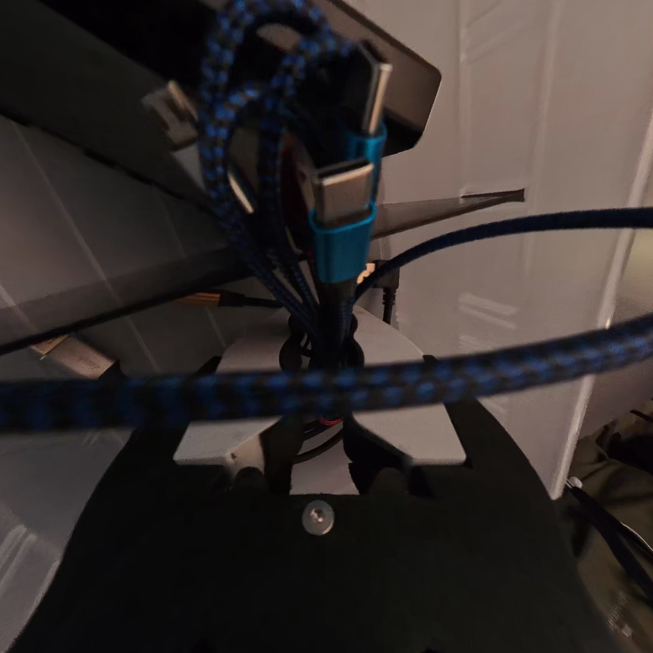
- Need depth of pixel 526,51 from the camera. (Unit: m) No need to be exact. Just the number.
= 0.08
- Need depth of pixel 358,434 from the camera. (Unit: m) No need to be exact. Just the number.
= 0.07
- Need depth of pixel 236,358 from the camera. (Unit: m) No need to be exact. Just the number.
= 0.09
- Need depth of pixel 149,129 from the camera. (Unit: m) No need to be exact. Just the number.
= 0.07
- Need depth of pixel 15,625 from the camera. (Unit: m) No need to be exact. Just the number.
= 0.09
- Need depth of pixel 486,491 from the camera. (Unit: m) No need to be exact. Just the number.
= 0.06
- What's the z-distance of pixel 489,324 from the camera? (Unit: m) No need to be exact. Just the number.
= 0.12
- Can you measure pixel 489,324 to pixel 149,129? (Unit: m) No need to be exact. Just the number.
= 0.14
